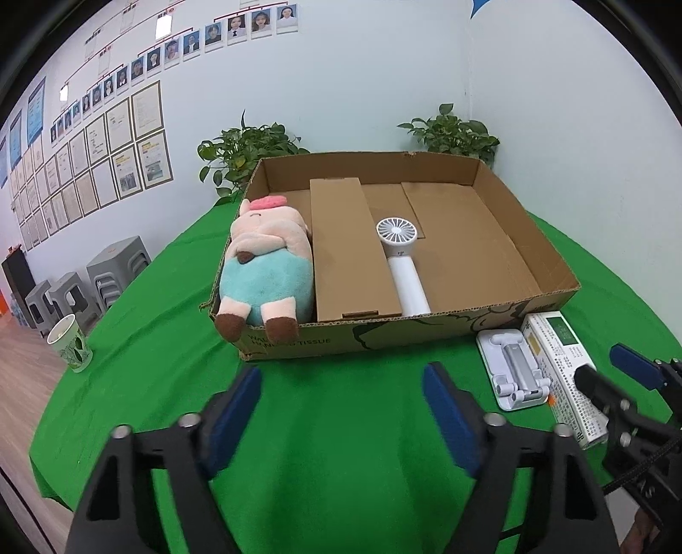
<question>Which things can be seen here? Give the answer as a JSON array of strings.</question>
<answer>["cardboard box", "plush pig", "handheld fan", "white folding stand", "white and green box", "cup", "green tablecloth", "leafy plants", "grey stools", "framed certificates", "portrait photos", "gripper fingers"]</answer>
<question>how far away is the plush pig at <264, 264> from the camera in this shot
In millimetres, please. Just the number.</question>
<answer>276</answer>
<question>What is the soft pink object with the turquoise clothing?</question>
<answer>It is a plush pig toy.</answer>
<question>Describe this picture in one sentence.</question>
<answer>A gripper's dark fingers reach toward a green-covered table holding an open cardboard box with several items in and around it, in a room with frames and portraits on the wall.</answer>
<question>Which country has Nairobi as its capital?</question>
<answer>Nairobi is the capital of Kenya.</answer>
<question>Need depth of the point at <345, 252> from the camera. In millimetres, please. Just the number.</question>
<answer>338</answer>
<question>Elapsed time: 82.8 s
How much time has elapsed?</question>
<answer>The elapsed time is 82.8 s.</answer>
